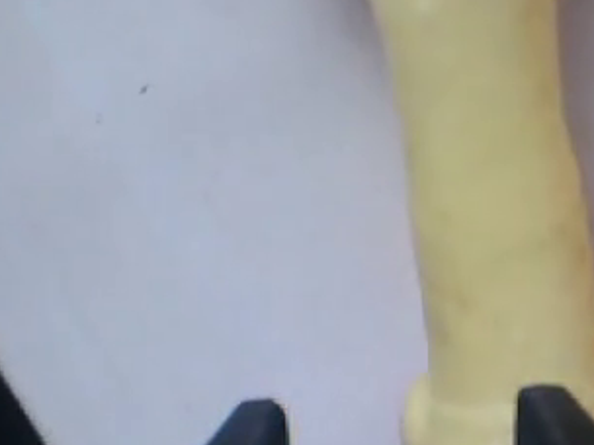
> If I'm looking through this camera, how far away is pixel (192, 162)?
approximately 17.2 cm
> How far away does pixel (381, 211) sit from the point where this was shot?
approximately 16.8 cm
> Taking 7 cm as the threshold, is pixel (153, 348) beyond it from the camera? Return a boolean.
true
> depth from camera for pixel (301, 418)
approximately 17.9 cm
> Checking: how far is pixel (172, 340) from pixel (301, 418)?
approximately 2.8 cm
> Less than 8.2 cm from the camera: is that where pixel (196, 217) is? Return a boolean.
false
> Say the depth of pixel (172, 340).
approximately 18.0 cm
> Report the depth value at pixel (161, 51).
approximately 16.8 cm
